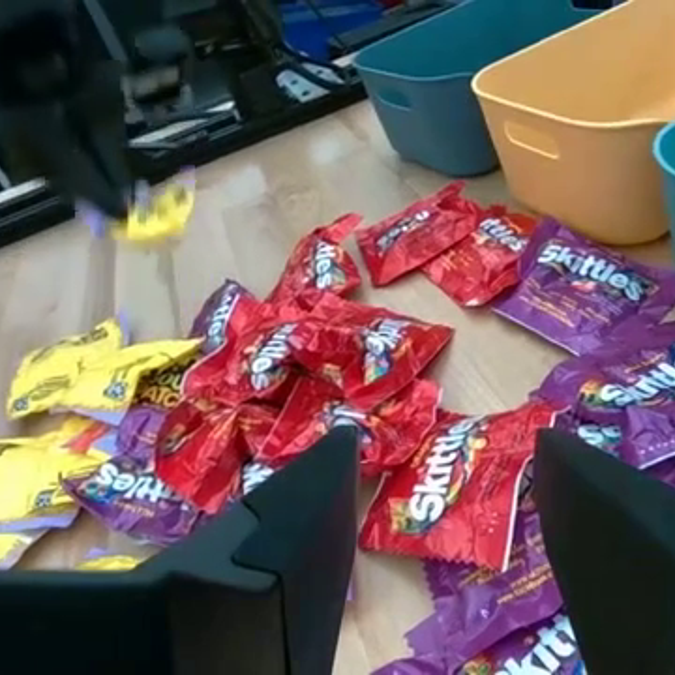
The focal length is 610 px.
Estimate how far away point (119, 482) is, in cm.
27.0
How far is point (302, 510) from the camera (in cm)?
7.2
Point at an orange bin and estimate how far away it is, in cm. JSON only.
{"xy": [580, 96], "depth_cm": 40.7}
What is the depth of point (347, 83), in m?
0.62
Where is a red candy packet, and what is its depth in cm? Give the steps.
Pixel: (400, 242)
Opposite edges: (366, 261), (474, 205)
Apparent size = sqrt((474 - 366)**2 + (261 - 205)**2) = 122 px
Real size ~ 7.5 cm
Depth = focal length * real size / apparent size = 610 * 7.5 / 122 = 37.5 cm
